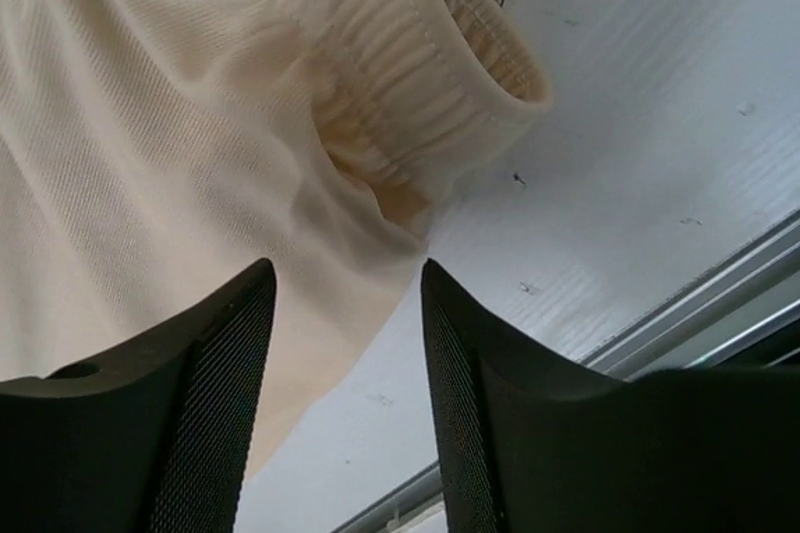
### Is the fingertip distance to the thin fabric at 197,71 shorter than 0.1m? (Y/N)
Y.

